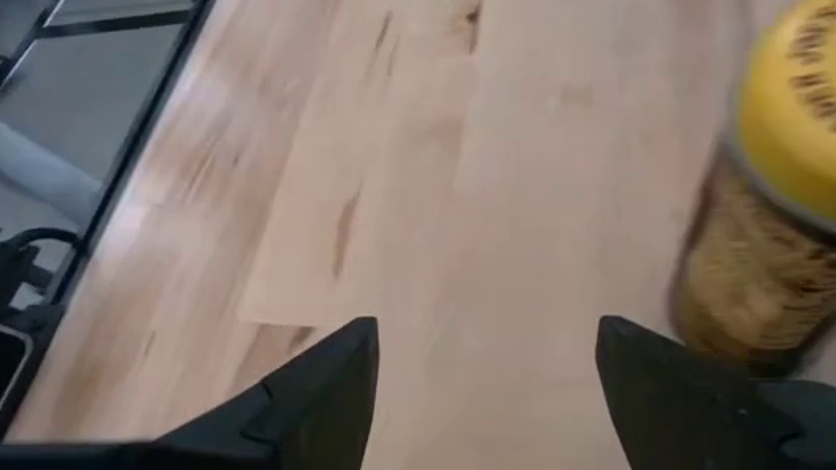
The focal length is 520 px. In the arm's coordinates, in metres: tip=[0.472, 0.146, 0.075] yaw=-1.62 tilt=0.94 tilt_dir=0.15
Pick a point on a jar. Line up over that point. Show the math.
Jar: at (822, 218)
Going straight down, the gripper lands at: (535, 432)
Offset right in the image ≈ 0.061 m
Offset up in the image ≈ 0.011 m
Image right, in the arm's axes = (cos(yaw), sin(yaw)) = (cos(-1.62), sin(-1.62)) = (-0.049, -0.999)
Image up, in the arm's axes = (-sin(yaw), cos(yaw)) = (0.999, -0.049)
Move = offset right × image right + offset up × image up = 0.061 × (-0.049, -0.999) + 0.011 × (0.999, -0.049) = (0.008, -0.061) m
Goal = tip + move = (0.472, 0.146) + (0.008, -0.061) = (0.480, 0.085) m
Length of the move = √(0.008² + (-0.061)²) = 0.062 m
Already lined up (within 0.02 m)? 0.062 ≥ 0.02, so no
